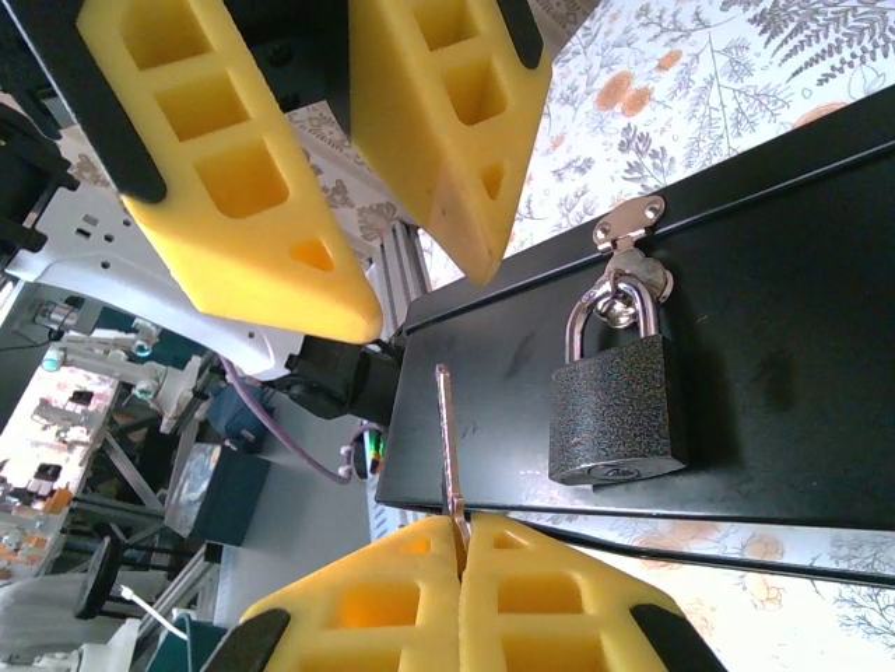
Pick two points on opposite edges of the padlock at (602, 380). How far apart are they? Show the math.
Physical size ≈ 3.0 cm
Opposite edges: (552, 385), (675, 373)
Size in pixels = √((675 - 552)² + (385 - 373)²) = 124 px
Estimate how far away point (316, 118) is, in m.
0.675
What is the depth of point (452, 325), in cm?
20.9
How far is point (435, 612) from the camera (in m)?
0.062
